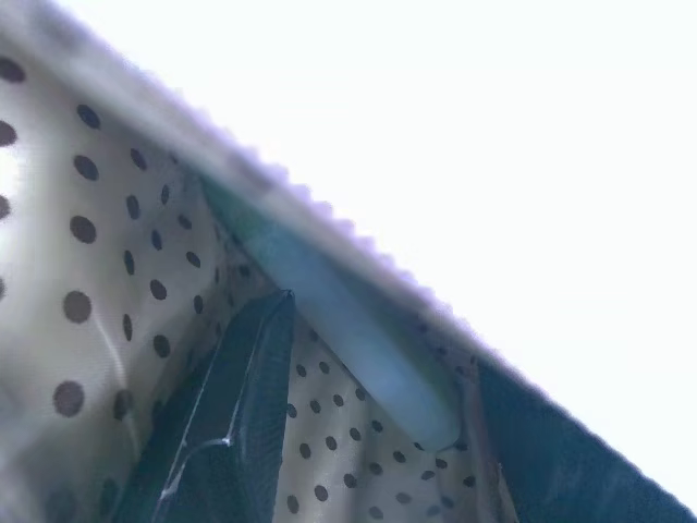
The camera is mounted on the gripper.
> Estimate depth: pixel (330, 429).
About 9.7cm
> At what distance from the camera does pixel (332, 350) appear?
About 9.6cm
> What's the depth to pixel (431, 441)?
About 9.4cm
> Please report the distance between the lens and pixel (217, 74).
About 6.5cm
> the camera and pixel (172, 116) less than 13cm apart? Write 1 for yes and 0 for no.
1
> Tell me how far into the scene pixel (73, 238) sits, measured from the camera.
About 5.2cm
